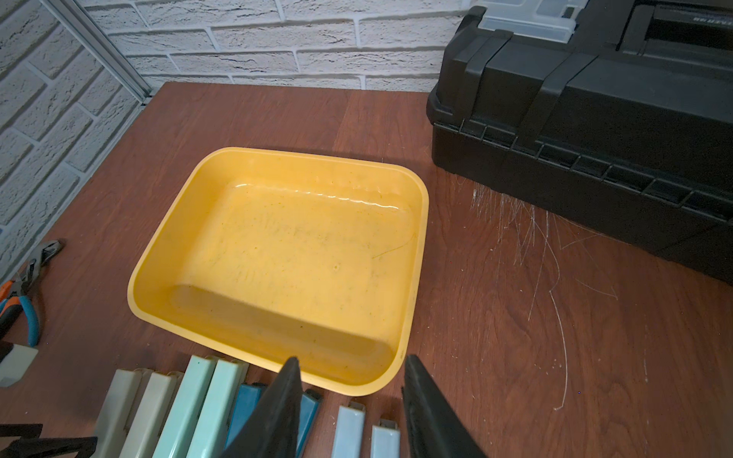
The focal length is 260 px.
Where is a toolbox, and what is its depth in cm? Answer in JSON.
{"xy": [581, 108], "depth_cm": 22.5}
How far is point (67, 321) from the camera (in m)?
0.388
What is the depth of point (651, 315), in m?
0.284
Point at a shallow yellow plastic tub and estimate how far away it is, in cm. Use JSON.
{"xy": [276, 271], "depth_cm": 36.8}
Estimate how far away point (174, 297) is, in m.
0.373
